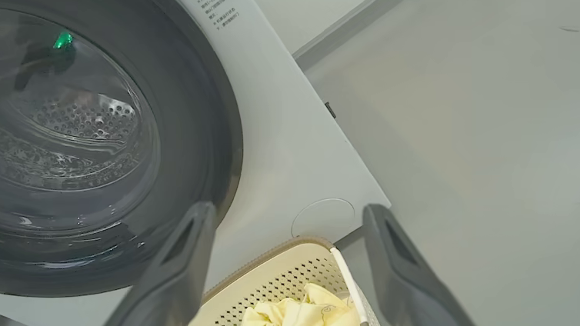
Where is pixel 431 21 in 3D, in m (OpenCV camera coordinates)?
(0.343, -0.342, 0.945)

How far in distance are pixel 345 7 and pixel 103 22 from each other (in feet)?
2.745

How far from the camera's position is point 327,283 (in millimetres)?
564

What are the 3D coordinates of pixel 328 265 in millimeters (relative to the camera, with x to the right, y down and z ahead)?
(55, 146, 539)

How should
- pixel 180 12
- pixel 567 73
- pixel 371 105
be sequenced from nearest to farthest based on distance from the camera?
pixel 180 12 → pixel 567 73 → pixel 371 105

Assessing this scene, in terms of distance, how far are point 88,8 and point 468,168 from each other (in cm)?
56.7

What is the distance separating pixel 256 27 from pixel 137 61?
125mm

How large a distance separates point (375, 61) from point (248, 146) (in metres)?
0.606

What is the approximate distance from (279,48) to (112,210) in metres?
0.299

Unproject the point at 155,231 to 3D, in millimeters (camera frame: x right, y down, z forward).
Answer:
(-170, 86, 470)

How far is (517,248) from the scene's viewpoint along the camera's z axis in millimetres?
503

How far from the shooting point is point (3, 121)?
41.6 centimetres

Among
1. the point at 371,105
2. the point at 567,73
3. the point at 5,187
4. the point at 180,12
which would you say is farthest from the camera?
the point at 371,105

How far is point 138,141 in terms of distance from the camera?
46.1cm

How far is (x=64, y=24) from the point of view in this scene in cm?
33.3

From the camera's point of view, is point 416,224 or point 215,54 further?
point 416,224

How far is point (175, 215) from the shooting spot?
1.516 feet

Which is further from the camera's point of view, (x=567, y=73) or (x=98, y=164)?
(x=567, y=73)

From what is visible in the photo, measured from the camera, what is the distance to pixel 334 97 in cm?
97.1

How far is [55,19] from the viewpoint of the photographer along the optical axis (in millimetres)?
328

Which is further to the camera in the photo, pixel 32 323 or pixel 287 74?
pixel 32 323

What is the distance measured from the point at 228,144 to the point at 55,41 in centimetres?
20.3

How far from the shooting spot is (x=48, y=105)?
16.56 inches
